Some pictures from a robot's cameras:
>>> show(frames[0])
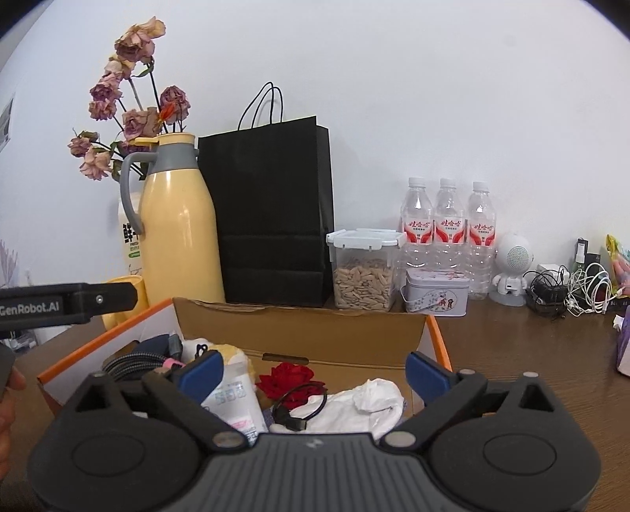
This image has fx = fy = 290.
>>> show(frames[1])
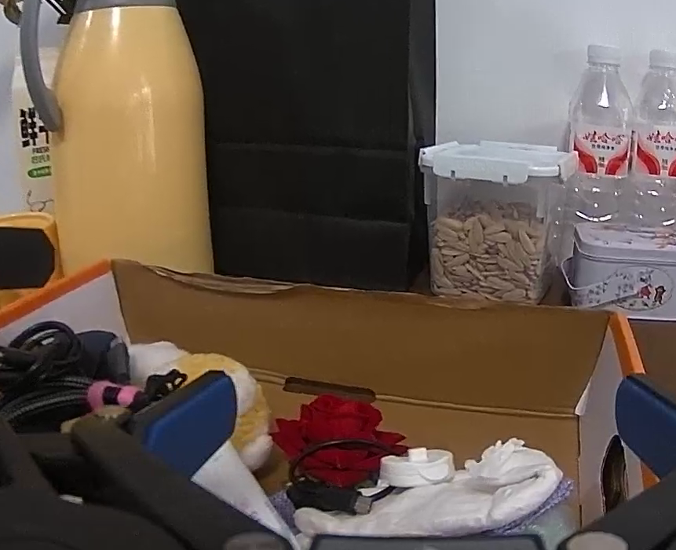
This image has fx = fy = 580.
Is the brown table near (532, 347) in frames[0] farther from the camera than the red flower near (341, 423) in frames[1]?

yes

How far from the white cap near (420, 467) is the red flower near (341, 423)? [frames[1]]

about 6.5 centimetres

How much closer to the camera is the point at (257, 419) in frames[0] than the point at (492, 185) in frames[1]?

27.9 centimetres

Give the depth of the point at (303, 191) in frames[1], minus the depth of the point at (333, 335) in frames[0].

20.3 centimetres

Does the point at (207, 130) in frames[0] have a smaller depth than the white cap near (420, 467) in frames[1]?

no

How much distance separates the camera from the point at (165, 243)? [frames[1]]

about 45.7 centimetres

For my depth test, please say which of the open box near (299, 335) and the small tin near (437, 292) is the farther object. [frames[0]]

the small tin

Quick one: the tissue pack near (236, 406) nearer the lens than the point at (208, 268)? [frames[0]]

yes

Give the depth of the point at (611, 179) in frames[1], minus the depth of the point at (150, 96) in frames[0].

-10.3 centimetres

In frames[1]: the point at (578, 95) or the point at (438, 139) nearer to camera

the point at (578, 95)

